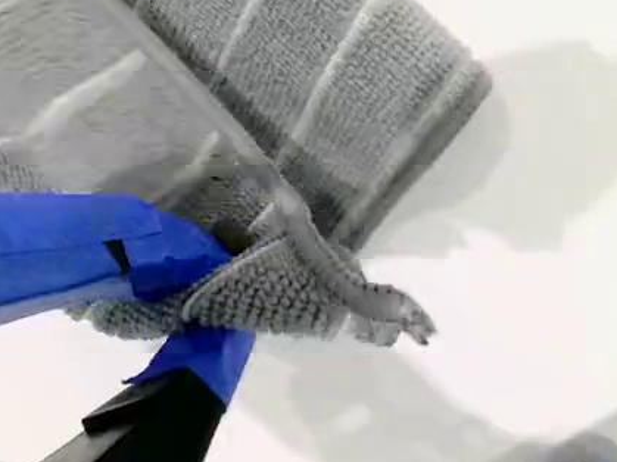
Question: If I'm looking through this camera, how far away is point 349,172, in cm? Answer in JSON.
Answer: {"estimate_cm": 15.2}

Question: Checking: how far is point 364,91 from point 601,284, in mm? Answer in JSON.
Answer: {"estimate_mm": 75}

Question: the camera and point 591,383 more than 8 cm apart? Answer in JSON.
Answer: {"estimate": true}

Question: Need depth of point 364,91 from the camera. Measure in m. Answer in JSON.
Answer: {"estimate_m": 0.143}

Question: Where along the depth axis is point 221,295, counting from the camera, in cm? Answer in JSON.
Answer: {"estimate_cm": 12.8}

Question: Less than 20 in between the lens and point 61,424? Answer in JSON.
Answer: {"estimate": true}

